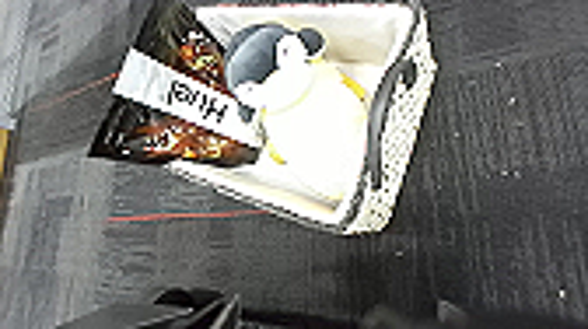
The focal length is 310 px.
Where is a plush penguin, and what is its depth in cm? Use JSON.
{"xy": [292, 89], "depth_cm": 37.6}
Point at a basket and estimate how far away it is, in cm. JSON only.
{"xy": [372, 64], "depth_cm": 51.0}
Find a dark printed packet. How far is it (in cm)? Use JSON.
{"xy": [145, 134], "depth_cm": 45.3}
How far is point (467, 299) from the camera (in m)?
0.405
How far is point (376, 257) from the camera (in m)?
0.474
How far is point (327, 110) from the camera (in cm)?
41.1
